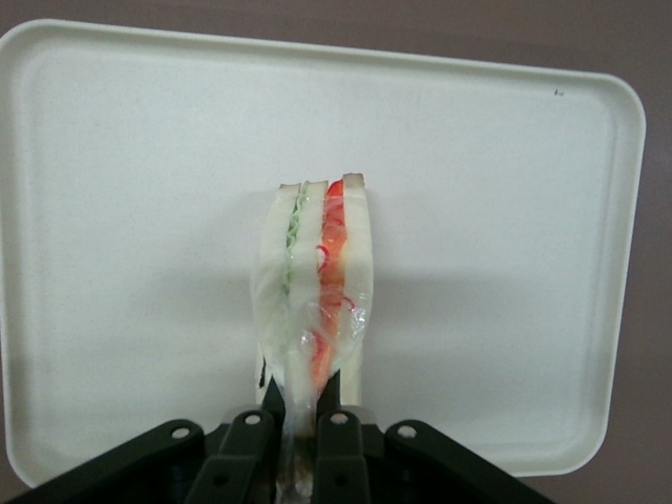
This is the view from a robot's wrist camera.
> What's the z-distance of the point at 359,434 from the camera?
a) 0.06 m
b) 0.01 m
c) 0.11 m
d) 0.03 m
c
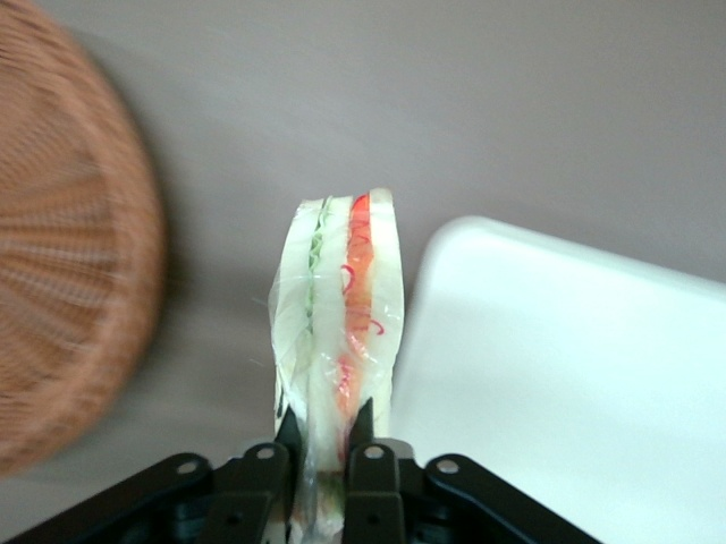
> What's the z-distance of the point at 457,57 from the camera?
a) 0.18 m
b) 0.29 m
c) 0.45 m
b
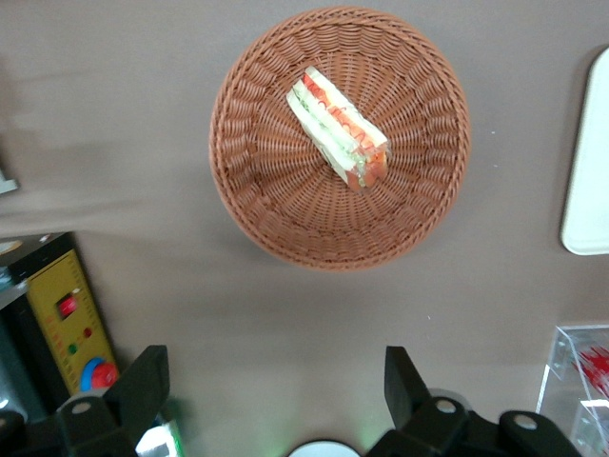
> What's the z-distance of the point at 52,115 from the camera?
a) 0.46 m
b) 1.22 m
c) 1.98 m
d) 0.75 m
a
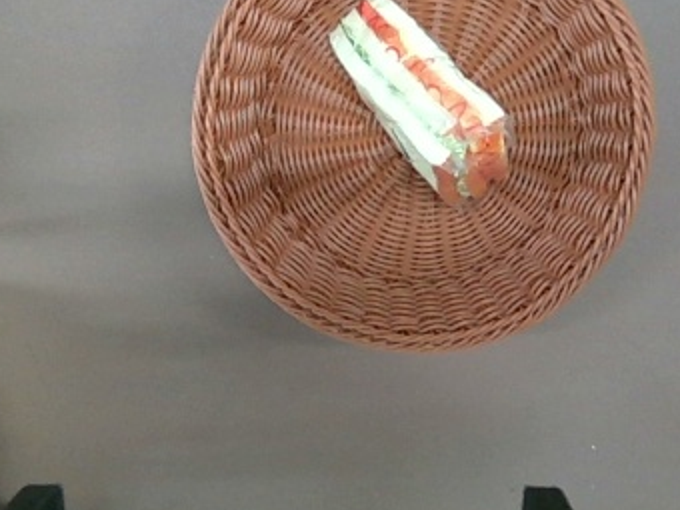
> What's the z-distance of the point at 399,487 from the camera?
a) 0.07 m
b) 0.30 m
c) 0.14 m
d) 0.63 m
d
